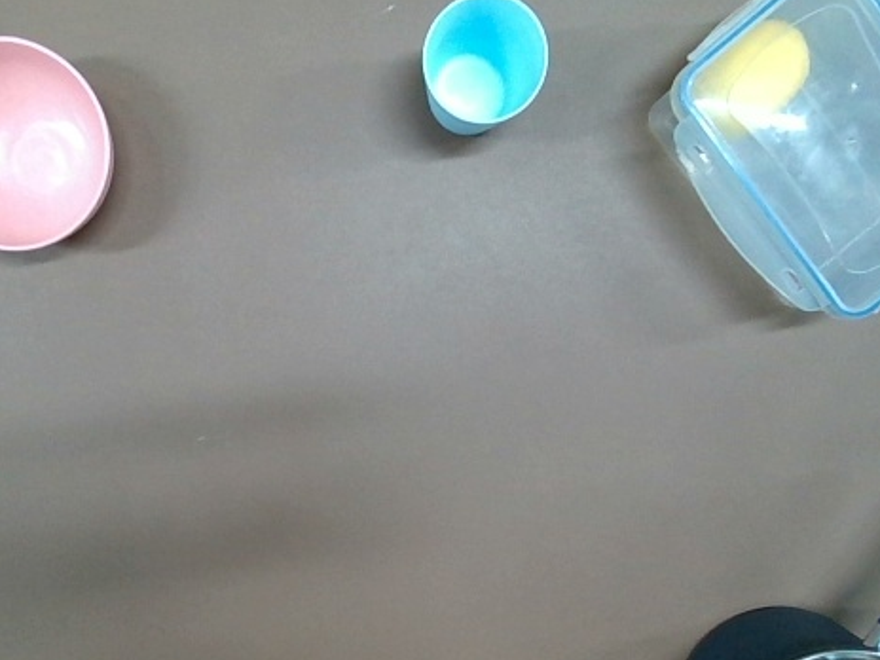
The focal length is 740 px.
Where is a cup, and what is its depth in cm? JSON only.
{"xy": [486, 42], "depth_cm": 49.7}
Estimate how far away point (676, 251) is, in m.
0.54
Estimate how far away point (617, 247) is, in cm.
53.7
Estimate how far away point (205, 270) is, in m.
0.54
